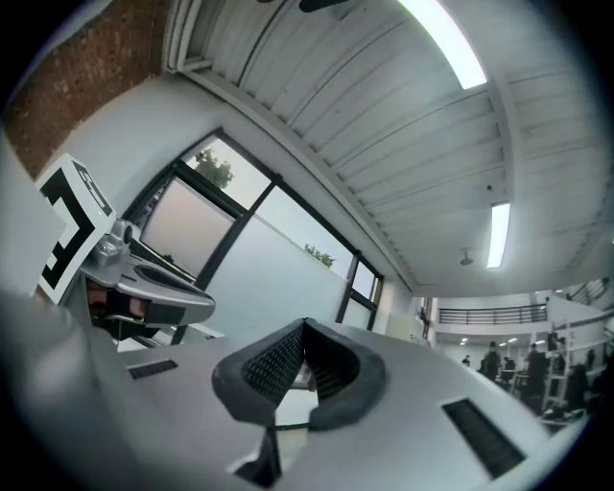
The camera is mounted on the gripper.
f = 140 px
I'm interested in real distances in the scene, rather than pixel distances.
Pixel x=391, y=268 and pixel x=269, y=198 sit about 2.32 m from each other.
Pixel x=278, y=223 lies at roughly 1.66 m from the camera.
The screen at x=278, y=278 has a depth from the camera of 1.55 m.
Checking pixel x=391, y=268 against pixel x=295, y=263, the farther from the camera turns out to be pixel x=391, y=268.
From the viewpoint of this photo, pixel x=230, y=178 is 1.43 m away.
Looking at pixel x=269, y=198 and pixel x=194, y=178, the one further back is pixel x=269, y=198.
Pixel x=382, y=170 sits 1.39 m from the camera.
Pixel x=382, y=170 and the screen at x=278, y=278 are 1.65 m apart.
